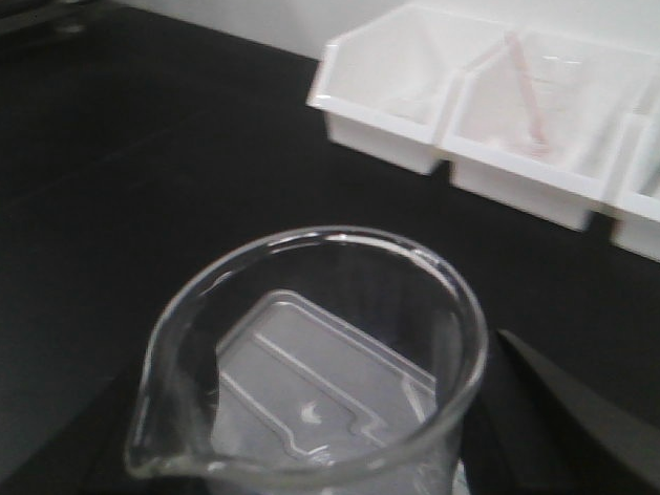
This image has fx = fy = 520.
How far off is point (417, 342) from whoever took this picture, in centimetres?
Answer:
11.6 cm.
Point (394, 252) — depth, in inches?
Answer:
4.6 in.
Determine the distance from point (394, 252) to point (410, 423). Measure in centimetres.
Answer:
20.7 cm.
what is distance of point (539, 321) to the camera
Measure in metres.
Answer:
0.405 m.
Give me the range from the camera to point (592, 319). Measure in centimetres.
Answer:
40.7 cm.
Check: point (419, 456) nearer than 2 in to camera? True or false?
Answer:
False.
